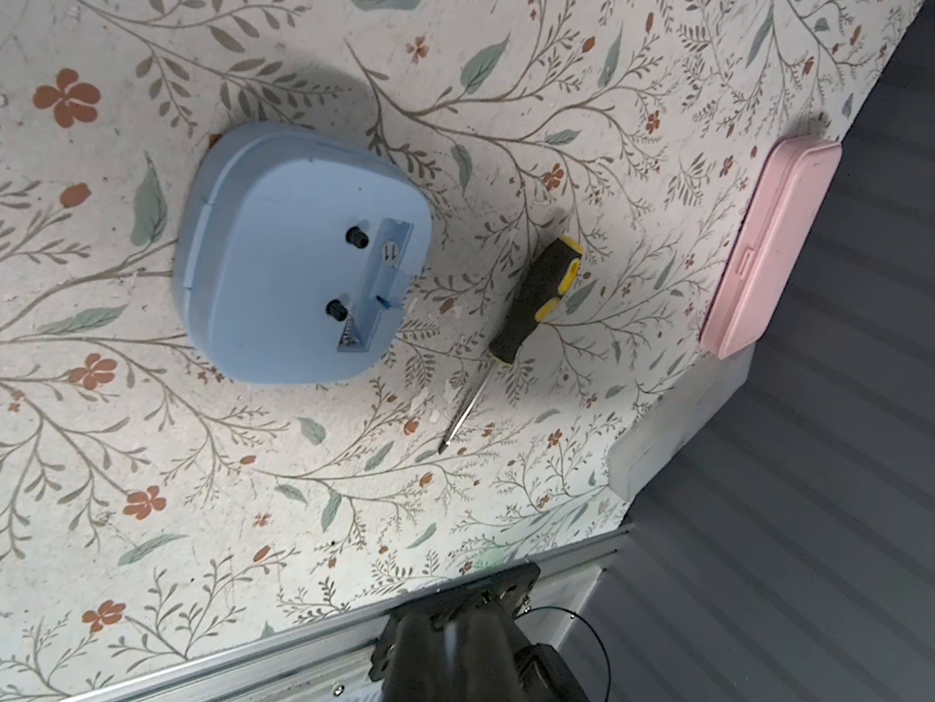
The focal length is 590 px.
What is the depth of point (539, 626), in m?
0.700
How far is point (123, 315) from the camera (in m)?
0.222
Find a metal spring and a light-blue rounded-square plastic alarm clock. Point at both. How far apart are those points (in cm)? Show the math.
Metal spring: pixel (349, 338), depth ≈ 24.7 cm
Light-blue rounded-square plastic alarm clock: pixel (273, 258), depth ≈ 20.7 cm
Gap across the image ≈ 3.4 cm
Depth gap = 24.7 - 20.7 = 4.0 cm
Straight-line distance = √(gap across the image² + depth gap²) = √(3.4² + 4.0²) = 5.2 cm
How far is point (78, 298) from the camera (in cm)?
20.9
